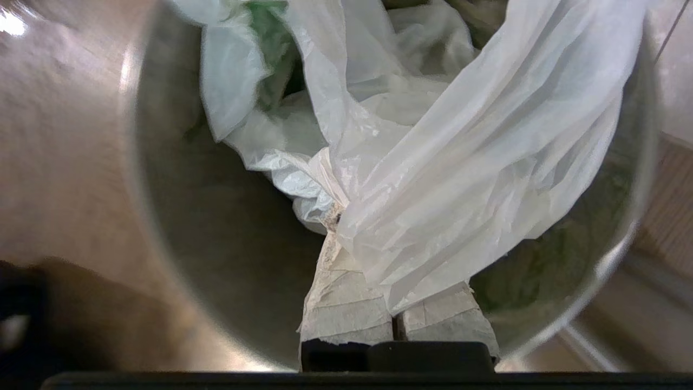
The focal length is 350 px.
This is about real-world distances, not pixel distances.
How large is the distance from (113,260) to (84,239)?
4.9cm

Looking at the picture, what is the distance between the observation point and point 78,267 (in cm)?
49.0

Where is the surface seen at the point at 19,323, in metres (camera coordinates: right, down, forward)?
(-0.401, 0.159, 0.426)

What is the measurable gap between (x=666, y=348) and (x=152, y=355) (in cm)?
58.5

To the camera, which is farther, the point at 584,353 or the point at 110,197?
the point at 110,197

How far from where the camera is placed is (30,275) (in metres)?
0.47

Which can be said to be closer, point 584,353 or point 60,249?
point 584,353

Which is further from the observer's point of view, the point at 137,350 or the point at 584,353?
the point at 137,350

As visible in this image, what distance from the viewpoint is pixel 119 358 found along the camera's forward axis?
0.51 m

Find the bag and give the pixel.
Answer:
(433, 195)

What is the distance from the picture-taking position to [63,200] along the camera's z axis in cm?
47.4

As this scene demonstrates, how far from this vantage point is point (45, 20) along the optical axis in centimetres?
43.8

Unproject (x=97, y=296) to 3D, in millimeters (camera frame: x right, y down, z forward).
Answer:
(-355, 146, 494)

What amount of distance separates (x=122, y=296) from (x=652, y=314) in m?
0.61

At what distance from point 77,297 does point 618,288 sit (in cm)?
66.7

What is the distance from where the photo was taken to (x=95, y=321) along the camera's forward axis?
502 millimetres

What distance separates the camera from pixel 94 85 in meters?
0.45

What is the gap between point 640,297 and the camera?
0.991 ft
